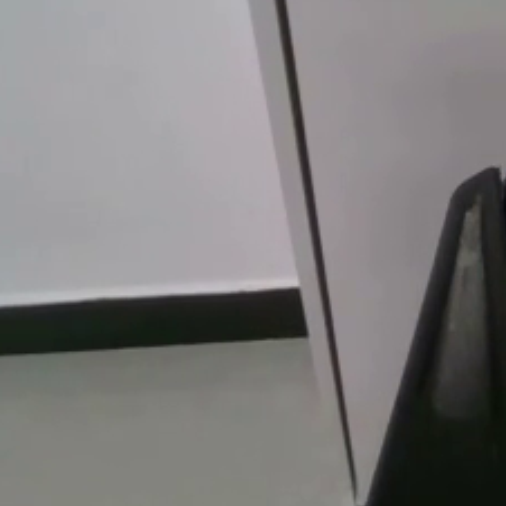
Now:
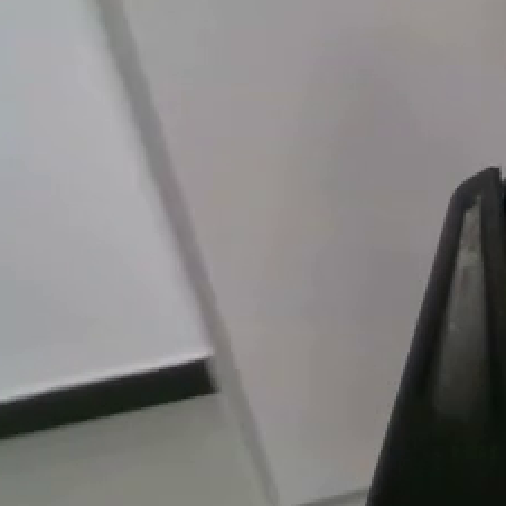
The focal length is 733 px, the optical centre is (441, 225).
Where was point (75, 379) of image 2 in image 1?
[120, 287]
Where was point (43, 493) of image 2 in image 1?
[61, 427]
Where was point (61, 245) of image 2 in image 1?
[115, 89]
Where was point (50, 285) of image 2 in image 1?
[97, 148]
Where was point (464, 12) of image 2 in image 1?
out of view
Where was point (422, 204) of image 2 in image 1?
out of view
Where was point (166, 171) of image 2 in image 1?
out of view
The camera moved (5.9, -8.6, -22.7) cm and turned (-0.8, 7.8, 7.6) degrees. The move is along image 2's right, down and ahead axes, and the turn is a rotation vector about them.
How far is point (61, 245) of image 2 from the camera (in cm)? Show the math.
In image 1: (115, 89)
Lens distortion: small
Without the rotation = (115, 89) rotated by (0.8, -7.8, -7.6) degrees = (-31, 122)
Disparity in y = 122 - 245 = -123 px
Pixels from centre = 122 - 225 = -103 px
Depth = (focal length * move down - pixels from centre * move ahead) / disparity = (733 * (-8.6) - (-103) * (-22.7)) / (-123) = (-6303.8 - 2338.1) / (-123) = -8641.9 / (-123) = 70.3 cm
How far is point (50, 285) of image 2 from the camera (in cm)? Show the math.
In image 1: (97, 148)
Lens distortion: small
Without the rotation = (97, 148) rotated by (0.8, -7.8, -7.6) degrees = (-43, 188)
Disparity in y = 188 - 285 = -97 px
Pixels from centre = 188 - 225 = -37 px
Depth = (focal length * move down - pixels from centre * move ahead) / disparity = (733 * (-8.6) - (-37) * (-22.7)) / (-97) = (-6303.8 - 839.9) / (-97) = -7143.7 / (-97) = 73.6 cm
